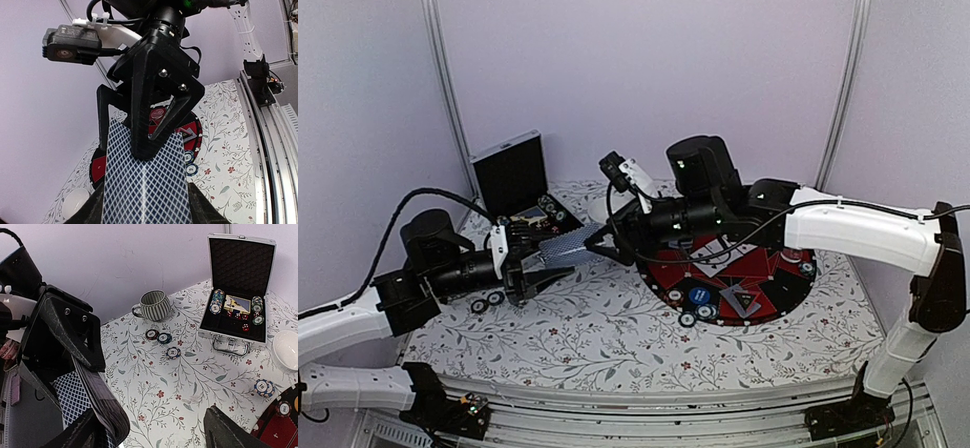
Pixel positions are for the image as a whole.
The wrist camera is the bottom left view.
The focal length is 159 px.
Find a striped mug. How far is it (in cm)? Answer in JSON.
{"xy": [153, 306], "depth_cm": 48.8}
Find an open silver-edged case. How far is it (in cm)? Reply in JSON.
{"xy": [237, 294], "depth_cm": 48.9}
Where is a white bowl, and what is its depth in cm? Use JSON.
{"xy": [286, 347], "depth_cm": 31.7}
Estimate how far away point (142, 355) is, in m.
0.471
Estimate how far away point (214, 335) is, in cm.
41.5
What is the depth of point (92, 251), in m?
0.475
